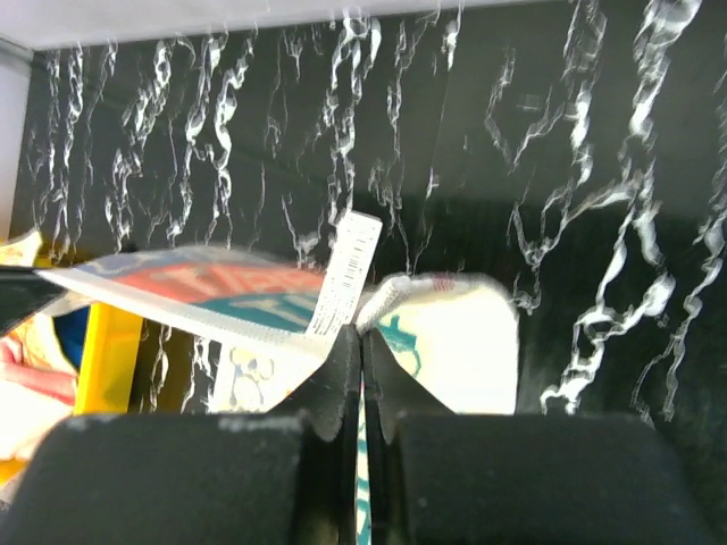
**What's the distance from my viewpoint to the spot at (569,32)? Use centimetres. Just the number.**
28.4

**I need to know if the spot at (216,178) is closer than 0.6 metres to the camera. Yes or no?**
yes

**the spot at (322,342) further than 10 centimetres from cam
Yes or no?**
yes

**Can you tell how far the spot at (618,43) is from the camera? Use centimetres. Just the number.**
27.1

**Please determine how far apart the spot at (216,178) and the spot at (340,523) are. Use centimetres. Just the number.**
40.5

